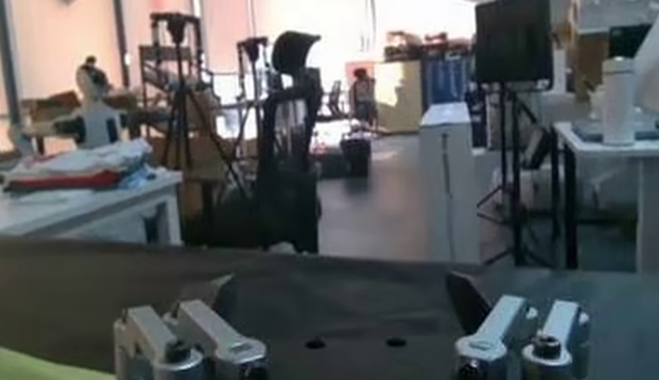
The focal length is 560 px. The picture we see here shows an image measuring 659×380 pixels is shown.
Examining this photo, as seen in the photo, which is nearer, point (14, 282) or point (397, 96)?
point (14, 282)

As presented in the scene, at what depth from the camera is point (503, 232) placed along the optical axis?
3.402 meters

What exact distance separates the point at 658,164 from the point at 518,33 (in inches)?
37.52

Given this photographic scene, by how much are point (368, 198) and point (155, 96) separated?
2278mm

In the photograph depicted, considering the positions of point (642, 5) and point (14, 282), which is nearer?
point (14, 282)

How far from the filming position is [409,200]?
4308 millimetres

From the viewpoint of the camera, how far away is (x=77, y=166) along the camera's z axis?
4.184ft

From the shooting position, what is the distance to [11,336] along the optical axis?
540 millimetres

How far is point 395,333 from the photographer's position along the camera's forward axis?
19.45 inches

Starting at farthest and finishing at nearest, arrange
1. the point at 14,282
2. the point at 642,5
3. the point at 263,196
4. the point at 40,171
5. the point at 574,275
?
the point at 642,5 > the point at 263,196 > the point at 40,171 > the point at 14,282 > the point at 574,275

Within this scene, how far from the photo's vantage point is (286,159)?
2189 mm

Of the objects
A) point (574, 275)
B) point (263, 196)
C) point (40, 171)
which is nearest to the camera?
point (574, 275)

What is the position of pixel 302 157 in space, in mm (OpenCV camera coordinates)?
(-113, -135, 2290)

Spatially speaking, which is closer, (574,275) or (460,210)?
(574,275)

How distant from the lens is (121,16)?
5199mm

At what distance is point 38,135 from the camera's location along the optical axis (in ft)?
10.068

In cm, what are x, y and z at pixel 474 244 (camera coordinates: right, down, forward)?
(32.5, 12.0, 128.1)

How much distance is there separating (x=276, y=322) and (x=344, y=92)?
640.6 cm

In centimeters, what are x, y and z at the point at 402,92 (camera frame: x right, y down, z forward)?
(88.1, -117.9, 674.5)

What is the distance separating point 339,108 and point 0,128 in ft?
12.468

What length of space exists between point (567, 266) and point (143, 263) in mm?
1857

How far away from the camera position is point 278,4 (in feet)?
22.370

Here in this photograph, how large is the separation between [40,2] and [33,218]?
4.077 meters
